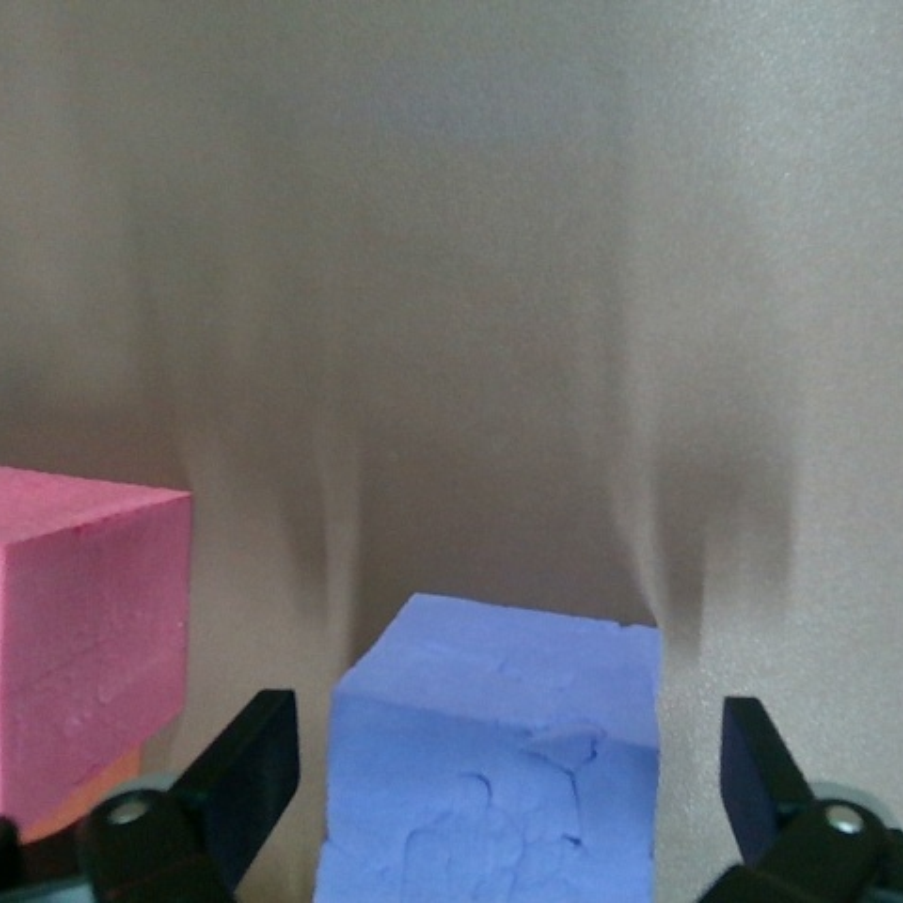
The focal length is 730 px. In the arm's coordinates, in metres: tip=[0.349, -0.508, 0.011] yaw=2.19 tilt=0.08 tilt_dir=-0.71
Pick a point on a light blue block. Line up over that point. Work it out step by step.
Light blue block: at (495, 747)
Spot straight below the gripper: (511, 735)
Offset right in the picture ≈ 0.004 m
Offset up in the picture ≈ 0.019 m
Picture right, in the arm's axes = (cos(yaw), sin(yaw)) = (cos(2.19), sin(2.19)) = (-0.580, 0.814)
Picture up, in the arm's axes = (-sin(yaw), cos(yaw)) = (-0.814, -0.580)
Move = offset right * picture right + offset up * picture up = 0.004 * (-0.580, 0.814) + 0.019 * (-0.814, -0.580) = (-0.018, -0.008) m
Goal = tip + move = (0.349, -0.508) + (-0.018, -0.008) = (0.331, -0.516) m
Distance to move = sqrt((-0.018)^2 + (-0.008)^2) = 0.01970 m
Lined up already (within 0.02 m)? 0.01970 < 0.02, so yes
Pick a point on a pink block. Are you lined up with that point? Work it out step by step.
Pink block: at (68, 565)
Spot straight below the gripper: (511, 735)
Offset right in the picture ≈ -0.084 m
Offset up in the picture ≈ 0.045 m
Picture right, in the arm's axes = (cos(yaw), sin(yaw)) = (cos(2.19), sin(2.19)) = (-0.580, 0.814)
Picture up, in the arm's axes = (-sin(yaw), cos(yaw)) = (-0.814, -0.580)
Move = offset right * picture right + offset up * picture up = -0.084 * (-0.580, 0.814) + 0.045 * (-0.814, -0.580) = (0.012, -0.094) m
Goal = tip + move = (0.349, -0.508) + (0.012, -0.094) = (0.361, -0.602) m
Distance to move = sqrt(0.012^2 + (-0.094)^2) = 0.095 m
Lined up (within 0.02 m)? 0.095 >= 0.02, so no
